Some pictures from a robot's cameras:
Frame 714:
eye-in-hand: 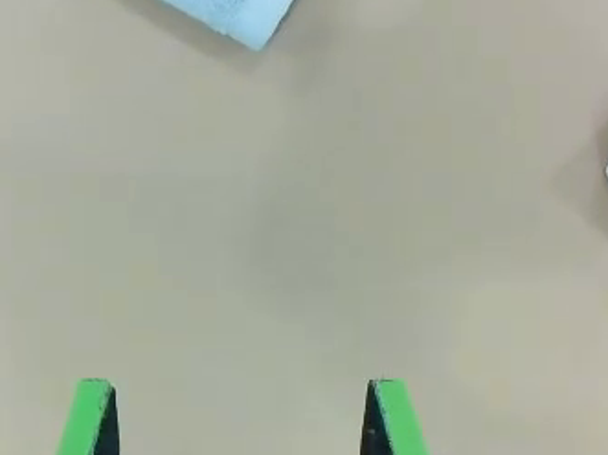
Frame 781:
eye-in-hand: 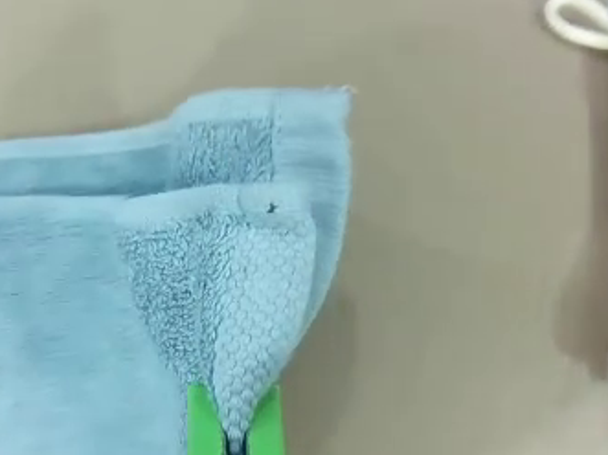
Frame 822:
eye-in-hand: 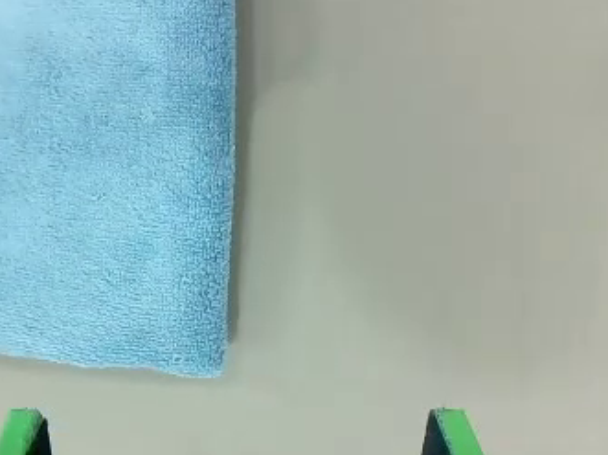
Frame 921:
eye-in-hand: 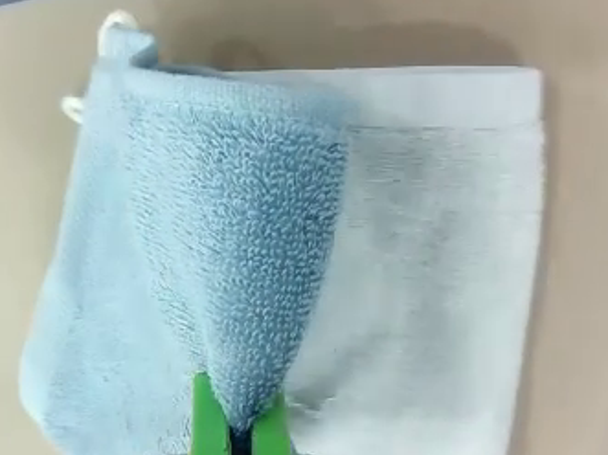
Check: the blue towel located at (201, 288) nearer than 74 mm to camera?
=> Nope
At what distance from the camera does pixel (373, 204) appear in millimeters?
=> Roughly 242 mm from the viewpoint.
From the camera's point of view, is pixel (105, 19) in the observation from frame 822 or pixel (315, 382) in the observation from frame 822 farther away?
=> It's pixel (315, 382) in the observation from frame 822.
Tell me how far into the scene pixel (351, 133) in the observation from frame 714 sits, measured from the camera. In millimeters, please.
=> It's about 358 mm away.
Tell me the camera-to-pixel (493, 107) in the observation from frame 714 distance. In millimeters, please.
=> Approximately 368 mm.
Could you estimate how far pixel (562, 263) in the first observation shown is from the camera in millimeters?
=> 407 mm or so.
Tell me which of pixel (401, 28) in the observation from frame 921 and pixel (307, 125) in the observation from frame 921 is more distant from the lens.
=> Pixel (401, 28) in the observation from frame 921 is farther.
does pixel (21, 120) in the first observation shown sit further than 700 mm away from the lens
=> Nope
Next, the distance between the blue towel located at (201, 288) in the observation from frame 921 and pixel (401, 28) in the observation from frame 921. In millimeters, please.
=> About 155 mm apart.
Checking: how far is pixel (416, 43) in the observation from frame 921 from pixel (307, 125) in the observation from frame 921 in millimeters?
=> Approximately 134 mm.
